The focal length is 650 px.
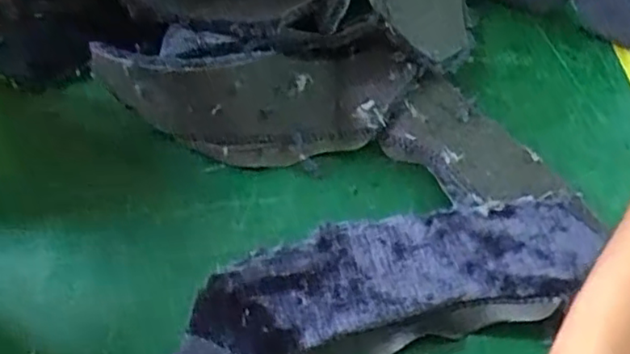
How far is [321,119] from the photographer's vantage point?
23.10 inches

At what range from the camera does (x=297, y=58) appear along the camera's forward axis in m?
0.59

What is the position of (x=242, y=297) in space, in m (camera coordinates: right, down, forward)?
(-0.055, 0.092, 0.493)

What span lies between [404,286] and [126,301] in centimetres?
21.8

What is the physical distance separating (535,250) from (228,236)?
247 mm

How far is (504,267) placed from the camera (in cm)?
48.8

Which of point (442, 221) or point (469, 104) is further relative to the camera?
point (469, 104)

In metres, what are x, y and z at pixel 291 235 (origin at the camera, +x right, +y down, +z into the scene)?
(-0.020, 0.050, 0.548)

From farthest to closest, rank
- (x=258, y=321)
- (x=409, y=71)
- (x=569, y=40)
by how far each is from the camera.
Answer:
(x=569, y=40) → (x=409, y=71) → (x=258, y=321)

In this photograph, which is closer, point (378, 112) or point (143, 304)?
point (143, 304)

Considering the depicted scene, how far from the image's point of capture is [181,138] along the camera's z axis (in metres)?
0.56

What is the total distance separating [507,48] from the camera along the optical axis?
656mm

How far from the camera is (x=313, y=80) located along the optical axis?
1.929ft

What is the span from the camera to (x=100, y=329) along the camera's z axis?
0.50 m

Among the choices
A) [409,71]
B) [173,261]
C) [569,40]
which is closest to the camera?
[173,261]

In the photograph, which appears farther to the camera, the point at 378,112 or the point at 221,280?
the point at 378,112

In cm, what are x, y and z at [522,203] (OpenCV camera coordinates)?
(16.9, 2.1, 52.8)

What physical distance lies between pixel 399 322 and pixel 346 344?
0.04m

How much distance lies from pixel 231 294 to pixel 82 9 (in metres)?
0.33

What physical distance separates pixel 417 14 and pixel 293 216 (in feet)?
0.75

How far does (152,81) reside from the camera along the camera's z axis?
526 millimetres

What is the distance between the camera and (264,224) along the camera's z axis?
54.9 centimetres

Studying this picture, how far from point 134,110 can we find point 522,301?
0.36m
